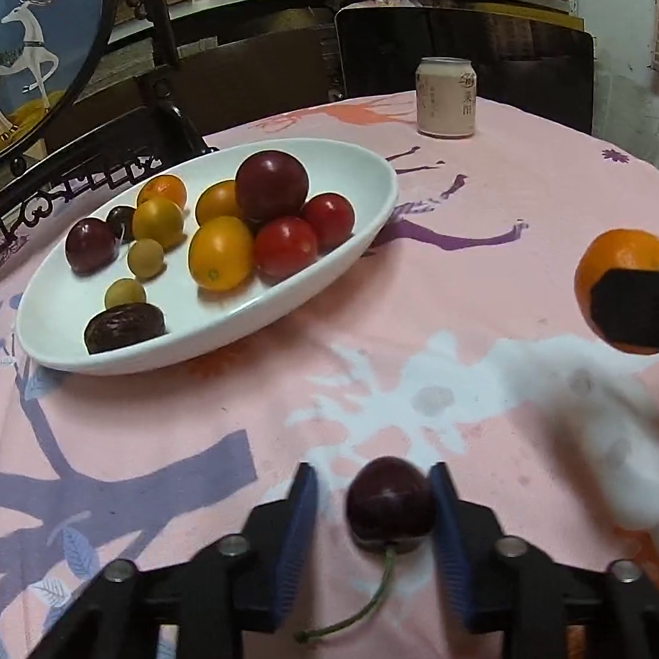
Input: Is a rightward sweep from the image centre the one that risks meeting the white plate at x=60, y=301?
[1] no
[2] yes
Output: [1] no
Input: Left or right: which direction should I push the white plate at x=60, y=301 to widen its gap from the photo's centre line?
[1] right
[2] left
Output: [2] left
